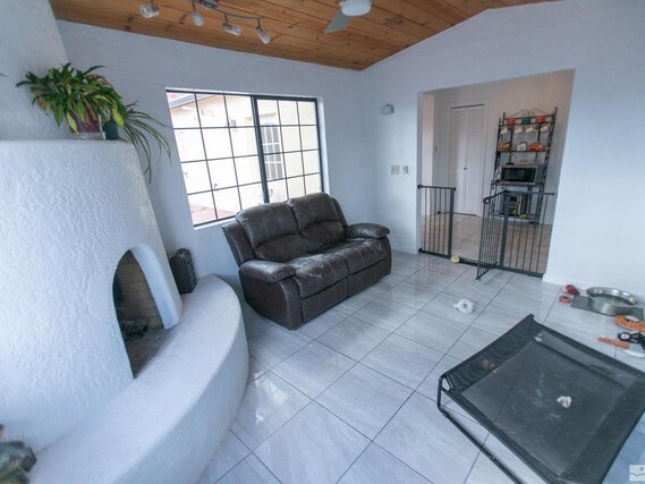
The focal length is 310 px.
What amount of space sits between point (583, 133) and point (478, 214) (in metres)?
3.35

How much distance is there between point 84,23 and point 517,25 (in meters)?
3.75

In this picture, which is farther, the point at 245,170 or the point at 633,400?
the point at 245,170

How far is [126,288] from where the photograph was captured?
240cm

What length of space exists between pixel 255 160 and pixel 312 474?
307cm

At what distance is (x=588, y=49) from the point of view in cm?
272

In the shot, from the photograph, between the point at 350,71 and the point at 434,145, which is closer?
the point at 350,71

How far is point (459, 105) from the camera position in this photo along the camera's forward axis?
5870 mm

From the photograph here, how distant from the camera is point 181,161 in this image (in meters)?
3.15

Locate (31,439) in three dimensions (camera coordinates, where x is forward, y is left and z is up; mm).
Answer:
(1442, 1280, -870)

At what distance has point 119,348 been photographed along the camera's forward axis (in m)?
1.73

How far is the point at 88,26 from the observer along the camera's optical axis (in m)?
2.38

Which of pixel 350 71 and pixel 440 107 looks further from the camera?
pixel 440 107

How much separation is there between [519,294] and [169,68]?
4.02 meters

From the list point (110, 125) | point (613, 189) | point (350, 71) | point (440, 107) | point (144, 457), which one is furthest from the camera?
point (440, 107)

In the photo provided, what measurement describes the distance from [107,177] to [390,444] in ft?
7.12

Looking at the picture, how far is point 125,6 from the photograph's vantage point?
7.27ft

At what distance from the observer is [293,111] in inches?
158

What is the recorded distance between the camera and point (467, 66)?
3.43 m

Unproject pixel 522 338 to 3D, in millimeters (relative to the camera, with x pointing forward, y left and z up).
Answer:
(2173, -1420, -685)

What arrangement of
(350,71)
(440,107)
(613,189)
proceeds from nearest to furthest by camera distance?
(613,189), (350,71), (440,107)

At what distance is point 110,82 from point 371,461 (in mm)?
3211

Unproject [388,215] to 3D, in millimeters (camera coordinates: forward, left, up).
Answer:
(4769, -1014, 397)
